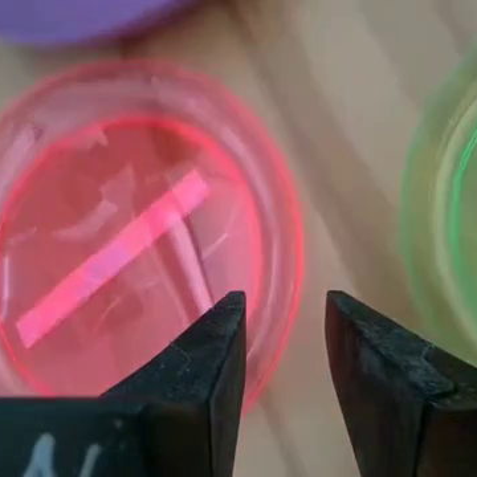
In this wrist-cam shot, is the purple plate at pixel [29, 21] right of the fingers? Return a boolean.
Answer:
False
How far is the purple plate at pixel [29, 21] displaced vertically from the end effector's aim, in the end effector frame? A rough figure will do. Don't use digits.
Answer:
Up eight centimetres
